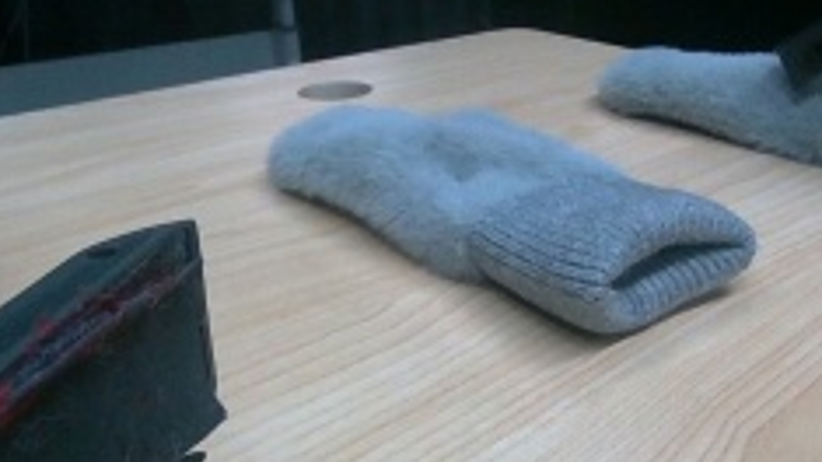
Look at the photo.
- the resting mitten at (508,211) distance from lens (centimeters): 26.2
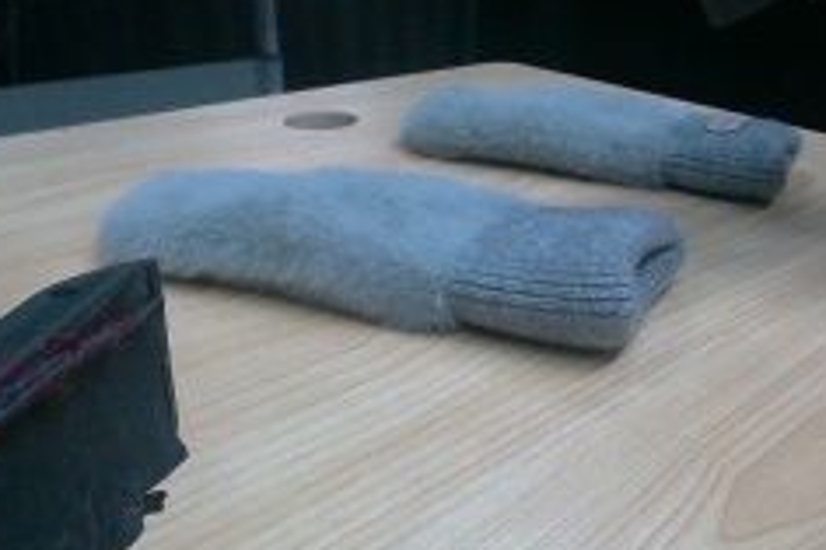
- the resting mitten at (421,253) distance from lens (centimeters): 26.7
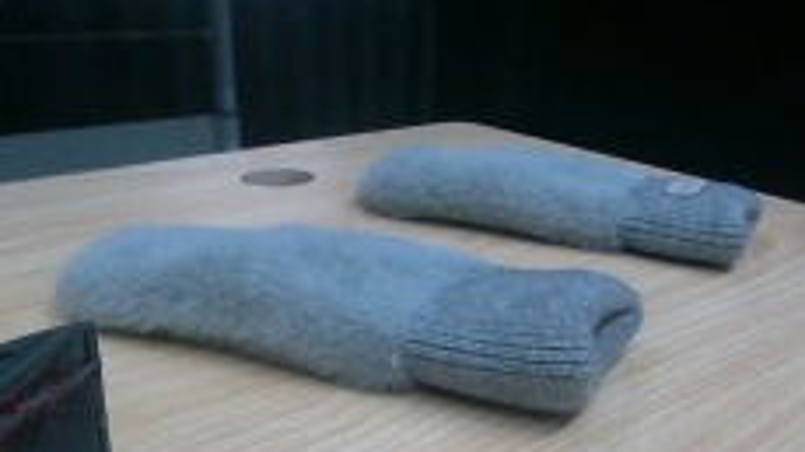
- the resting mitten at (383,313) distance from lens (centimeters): 26.8
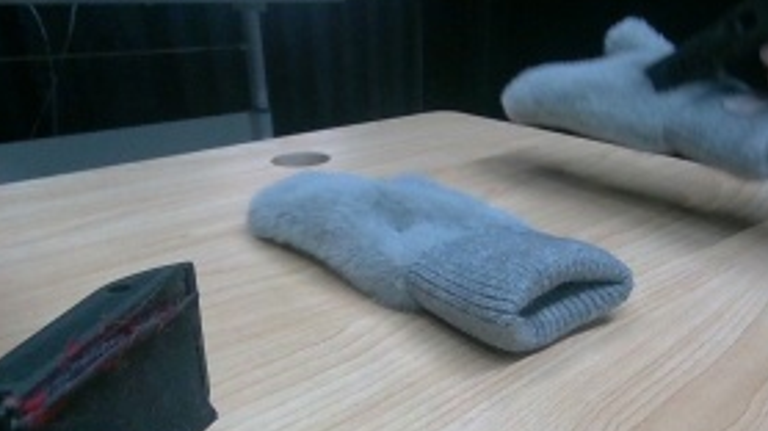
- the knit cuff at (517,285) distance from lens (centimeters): 23.7
